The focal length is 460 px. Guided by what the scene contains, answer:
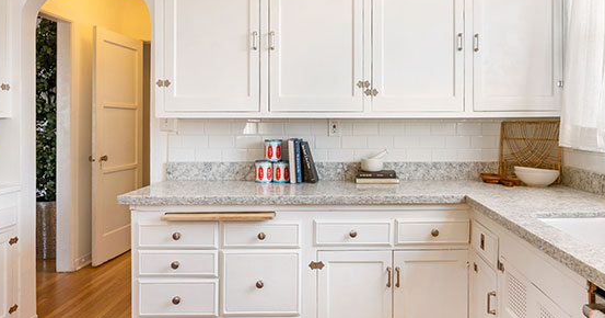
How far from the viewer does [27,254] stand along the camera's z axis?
9.85ft

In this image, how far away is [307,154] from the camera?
8.73 feet

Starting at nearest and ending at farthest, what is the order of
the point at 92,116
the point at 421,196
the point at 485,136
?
the point at 421,196 < the point at 485,136 < the point at 92,116

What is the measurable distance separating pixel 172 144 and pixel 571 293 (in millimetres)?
2308

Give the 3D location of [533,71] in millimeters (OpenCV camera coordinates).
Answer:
(1268, -476, 2405)

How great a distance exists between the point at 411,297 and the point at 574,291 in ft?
3.51

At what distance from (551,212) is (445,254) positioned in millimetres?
590

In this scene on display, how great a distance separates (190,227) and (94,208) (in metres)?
2.24

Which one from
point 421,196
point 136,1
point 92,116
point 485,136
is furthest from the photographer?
point 136,1

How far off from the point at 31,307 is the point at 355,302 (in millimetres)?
2080

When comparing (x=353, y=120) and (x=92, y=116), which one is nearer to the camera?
(x=353, y=120)

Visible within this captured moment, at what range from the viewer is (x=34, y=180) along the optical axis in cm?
306

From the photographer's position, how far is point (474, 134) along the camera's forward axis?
2774 mm

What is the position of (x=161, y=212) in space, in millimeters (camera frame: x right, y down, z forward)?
(-649, 246, 2275)

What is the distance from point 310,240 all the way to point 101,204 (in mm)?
2610

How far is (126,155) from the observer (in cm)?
460

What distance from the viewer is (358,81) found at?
2463 mm

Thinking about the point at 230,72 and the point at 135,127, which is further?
the point at 135,127

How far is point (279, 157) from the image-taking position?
9.00 ft

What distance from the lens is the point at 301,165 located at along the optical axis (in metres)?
2.69

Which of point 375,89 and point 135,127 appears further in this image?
point 135,127

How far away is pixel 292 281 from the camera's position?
2.24 m

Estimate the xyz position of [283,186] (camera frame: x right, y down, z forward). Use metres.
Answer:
(-0.09, 0.15, 2.56)
